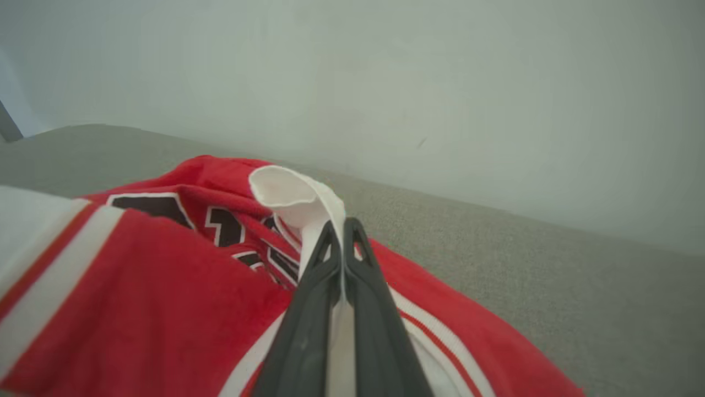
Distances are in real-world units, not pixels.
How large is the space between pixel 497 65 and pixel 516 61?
0.02 metres

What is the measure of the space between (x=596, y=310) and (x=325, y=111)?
418mm

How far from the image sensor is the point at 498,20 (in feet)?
1.03

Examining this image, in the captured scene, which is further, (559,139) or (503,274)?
(559,139)

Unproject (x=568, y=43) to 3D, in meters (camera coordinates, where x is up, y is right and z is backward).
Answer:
(0.207, 0.253, -0.302)

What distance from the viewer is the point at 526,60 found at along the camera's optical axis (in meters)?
0.32

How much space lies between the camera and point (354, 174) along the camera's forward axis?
48.5 cm

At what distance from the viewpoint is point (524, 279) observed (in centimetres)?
18.6

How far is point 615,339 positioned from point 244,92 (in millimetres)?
562

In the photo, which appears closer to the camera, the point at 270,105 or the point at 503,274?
the point at 503,274

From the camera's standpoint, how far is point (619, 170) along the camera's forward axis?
34.2 centimetres

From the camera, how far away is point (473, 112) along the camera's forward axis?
1.222 feet

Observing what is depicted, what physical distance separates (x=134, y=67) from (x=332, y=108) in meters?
0.44

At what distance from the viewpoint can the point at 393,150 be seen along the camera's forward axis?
1.437 ft

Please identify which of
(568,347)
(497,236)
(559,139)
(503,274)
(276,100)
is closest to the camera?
(568,347)

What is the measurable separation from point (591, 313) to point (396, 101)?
0.34 meters

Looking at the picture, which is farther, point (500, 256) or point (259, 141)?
point (259, 141)

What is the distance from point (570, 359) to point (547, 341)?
1.3 centimetres

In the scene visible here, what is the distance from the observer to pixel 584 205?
1.239ft

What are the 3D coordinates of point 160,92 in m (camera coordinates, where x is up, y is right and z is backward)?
(0.260, -0.392, -0.535)

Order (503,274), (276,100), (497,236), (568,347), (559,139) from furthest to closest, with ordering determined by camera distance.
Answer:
(276,100)
(559,139)
(497,236)
(503,274)
(568,347)

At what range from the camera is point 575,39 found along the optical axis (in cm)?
29.8

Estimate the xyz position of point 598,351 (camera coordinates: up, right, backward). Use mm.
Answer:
(-74, 138, -145)
